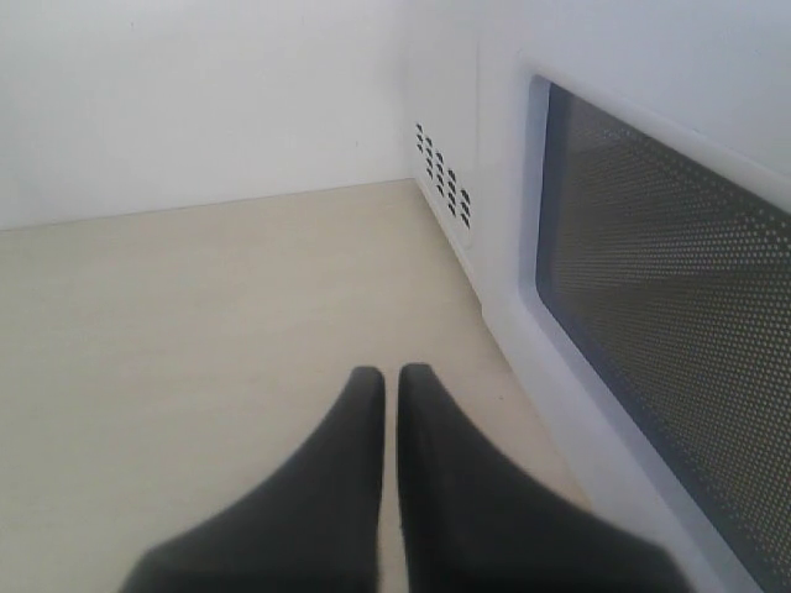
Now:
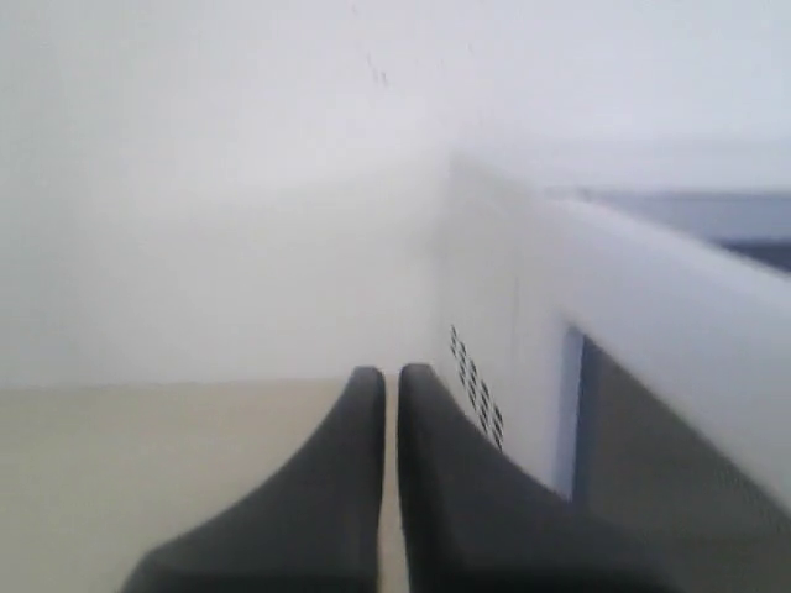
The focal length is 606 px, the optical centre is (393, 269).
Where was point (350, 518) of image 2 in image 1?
on the gripper
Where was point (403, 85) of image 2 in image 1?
out of view
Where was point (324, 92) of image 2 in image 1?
out of view
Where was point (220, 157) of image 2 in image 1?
out of view
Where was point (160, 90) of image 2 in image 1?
out of view
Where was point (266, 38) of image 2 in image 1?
out of view
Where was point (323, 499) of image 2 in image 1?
on the gripper
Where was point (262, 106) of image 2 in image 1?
out of view
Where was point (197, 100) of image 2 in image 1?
out of view
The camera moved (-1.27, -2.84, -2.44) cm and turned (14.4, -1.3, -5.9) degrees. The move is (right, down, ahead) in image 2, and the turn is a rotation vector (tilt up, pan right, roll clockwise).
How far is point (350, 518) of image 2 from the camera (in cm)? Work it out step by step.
In image 1: it moves with the camera, so can't triangulate
Estimated depth ≈ 6.5 cm
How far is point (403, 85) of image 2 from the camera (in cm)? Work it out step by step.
In image 1: out of view, so can't triangulate
Estimated depth ≈ 47.2 cm
